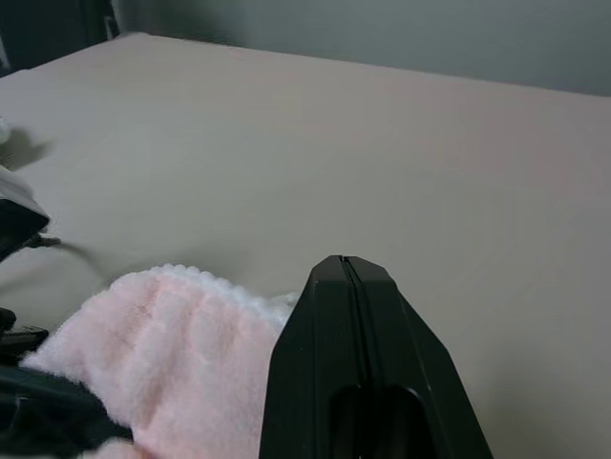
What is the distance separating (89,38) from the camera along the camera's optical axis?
2.703 ft

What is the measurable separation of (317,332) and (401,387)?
0.016m

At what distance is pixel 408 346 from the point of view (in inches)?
2.50

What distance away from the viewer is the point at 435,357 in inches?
2.50

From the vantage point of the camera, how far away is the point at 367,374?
0.198 ft

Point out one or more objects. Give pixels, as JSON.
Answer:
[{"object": "pink terry", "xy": [173, 355]}]

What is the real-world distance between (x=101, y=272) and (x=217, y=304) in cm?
14.6

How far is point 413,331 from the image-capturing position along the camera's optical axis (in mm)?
67

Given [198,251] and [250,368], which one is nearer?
[250,368]

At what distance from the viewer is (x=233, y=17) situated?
869 mm

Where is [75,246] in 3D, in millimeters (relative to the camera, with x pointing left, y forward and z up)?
(148, 245, -11)

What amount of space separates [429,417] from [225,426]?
5.7 cm

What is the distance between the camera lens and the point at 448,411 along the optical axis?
56 millimetres

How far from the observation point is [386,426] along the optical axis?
0.060 m

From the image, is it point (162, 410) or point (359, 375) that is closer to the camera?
point (359, 375)

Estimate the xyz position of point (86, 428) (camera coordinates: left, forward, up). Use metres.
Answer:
(0.060, 0.104, -0.056)

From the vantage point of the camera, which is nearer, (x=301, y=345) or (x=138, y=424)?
(x=301, y=345)

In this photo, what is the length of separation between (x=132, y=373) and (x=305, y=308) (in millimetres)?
61
